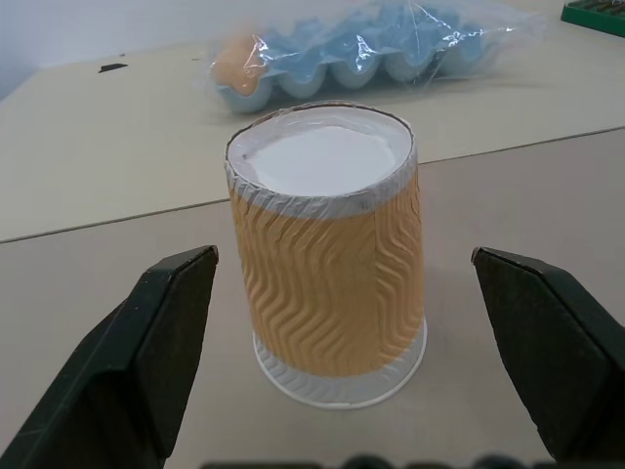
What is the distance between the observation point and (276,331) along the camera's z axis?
0.400 ft

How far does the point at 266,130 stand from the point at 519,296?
87 mm

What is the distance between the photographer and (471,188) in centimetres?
22.2

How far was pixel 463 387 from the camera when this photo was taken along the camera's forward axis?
0.437 feet

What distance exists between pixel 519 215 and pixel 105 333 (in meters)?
0.198

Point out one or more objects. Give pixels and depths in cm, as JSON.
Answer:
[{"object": "cup", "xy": [326, 284], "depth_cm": 10.7}]

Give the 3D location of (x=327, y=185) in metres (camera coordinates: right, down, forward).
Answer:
(0.004, -0.013, 0.099)

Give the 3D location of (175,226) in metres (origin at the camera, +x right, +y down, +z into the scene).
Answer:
(-0.081, -0.006, 0.226)

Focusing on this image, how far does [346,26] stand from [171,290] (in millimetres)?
336

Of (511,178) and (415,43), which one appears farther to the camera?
(415,43)

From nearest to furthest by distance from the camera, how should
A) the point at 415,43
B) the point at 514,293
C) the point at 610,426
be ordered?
1. the point at 610,426
2. the point at 514,293
3. the point at 415,43

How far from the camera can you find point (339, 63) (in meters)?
0.318

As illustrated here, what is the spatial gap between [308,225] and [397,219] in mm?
26

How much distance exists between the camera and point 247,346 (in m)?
0.154

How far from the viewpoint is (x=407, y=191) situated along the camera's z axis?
0.354 feet

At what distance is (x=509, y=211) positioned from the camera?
202 millimetres

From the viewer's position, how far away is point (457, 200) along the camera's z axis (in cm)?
21.4

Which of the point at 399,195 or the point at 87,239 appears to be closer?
the point at 399,195
